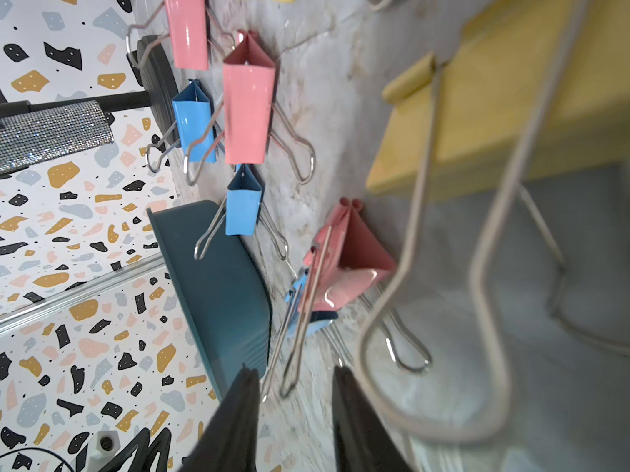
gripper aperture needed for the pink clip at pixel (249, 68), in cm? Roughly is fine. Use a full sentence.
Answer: Measured across, the pink clip at pixel (249, 68) comes to 2 centimeters.
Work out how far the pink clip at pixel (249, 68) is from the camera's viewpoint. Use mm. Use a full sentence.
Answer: The pink clip at pixel (249, 68) is at a depth of 107 millimeters.
